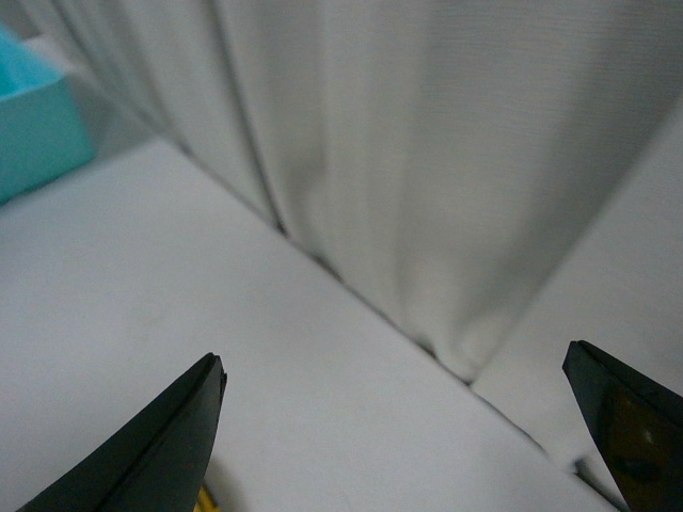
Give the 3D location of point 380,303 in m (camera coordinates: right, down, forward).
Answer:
(0.030, 0.033, 0.331)

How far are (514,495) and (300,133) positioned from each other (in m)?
0.277

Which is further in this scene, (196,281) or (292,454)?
(196,281)

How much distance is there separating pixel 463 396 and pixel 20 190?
53.1cm

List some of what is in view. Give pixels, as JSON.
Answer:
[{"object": "toy", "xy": [204, 499]}]

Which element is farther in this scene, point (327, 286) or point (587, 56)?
point (327, 286)

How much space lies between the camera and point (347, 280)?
1.178ft

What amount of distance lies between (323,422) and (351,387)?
1.37 inches

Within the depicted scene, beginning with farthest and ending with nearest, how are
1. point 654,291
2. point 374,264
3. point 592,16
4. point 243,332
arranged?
point 243,332, point 374,264, point 654,291, point 592,16

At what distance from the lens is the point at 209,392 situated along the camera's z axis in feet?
0.303

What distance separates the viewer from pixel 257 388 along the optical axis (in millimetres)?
340

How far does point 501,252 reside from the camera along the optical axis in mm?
191

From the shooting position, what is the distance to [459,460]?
0.986 feet

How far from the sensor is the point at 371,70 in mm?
174

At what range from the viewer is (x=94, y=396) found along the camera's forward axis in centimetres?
33.7

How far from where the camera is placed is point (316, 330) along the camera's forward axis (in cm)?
37.1

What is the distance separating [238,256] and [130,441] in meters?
0.362

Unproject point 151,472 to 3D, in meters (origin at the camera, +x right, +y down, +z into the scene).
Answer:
(-0.033, 0.036, 0.072)
